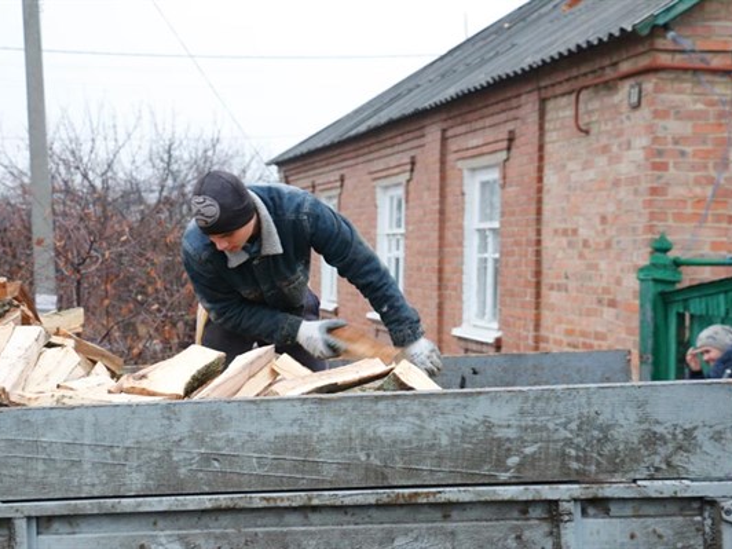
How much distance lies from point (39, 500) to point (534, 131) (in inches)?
304

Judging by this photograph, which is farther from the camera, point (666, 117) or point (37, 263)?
point (37, 263)

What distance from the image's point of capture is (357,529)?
2.65 m

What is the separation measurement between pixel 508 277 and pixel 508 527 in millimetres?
7770

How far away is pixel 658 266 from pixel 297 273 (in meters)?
3.48

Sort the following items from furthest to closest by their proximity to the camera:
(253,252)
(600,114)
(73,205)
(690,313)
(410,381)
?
(73,205) → (600,114) → (690,313) → (253,252) → (410,381)

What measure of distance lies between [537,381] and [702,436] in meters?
2.10

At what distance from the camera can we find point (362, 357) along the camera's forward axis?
454cm

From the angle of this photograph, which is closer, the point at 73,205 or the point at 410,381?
the point at 410,381

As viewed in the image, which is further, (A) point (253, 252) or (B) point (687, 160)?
(B) point (687, 160)

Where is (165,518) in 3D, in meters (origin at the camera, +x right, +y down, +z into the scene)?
(-0.49, 0.60, 2.63)

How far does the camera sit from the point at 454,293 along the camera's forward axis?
39.4ft

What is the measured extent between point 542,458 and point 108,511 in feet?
3.53

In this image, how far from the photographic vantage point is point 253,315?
15.4 ft

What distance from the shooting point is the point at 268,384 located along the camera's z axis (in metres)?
3.46

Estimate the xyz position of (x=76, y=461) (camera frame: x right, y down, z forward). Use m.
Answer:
(-0.71, 0.46, 2.63)

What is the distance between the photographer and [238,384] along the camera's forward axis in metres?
3.37

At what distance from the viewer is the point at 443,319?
12.3 metres

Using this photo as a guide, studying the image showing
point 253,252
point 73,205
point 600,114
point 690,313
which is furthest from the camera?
point 73,205

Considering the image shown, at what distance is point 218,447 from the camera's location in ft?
8.68

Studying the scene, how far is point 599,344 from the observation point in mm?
8495

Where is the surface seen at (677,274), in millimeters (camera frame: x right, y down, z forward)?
(2134, 0, 7391)

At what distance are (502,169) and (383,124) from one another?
3485 mm
